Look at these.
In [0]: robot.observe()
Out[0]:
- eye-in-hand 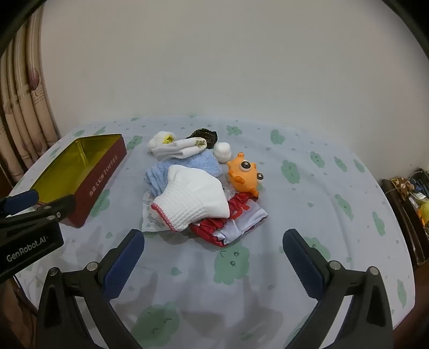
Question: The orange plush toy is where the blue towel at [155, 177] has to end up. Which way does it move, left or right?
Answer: right

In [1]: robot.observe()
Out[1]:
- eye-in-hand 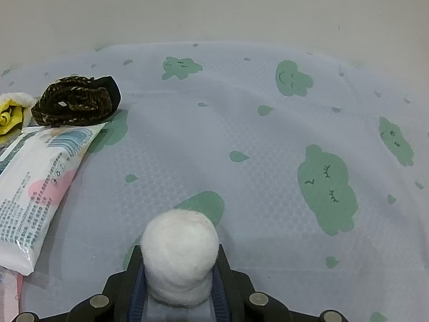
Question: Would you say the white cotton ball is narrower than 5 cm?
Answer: yes

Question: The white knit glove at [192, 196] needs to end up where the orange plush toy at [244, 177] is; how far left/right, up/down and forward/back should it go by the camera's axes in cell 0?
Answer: 7.0 cm right, then 2.4 cm up, then 4.6 cm forward

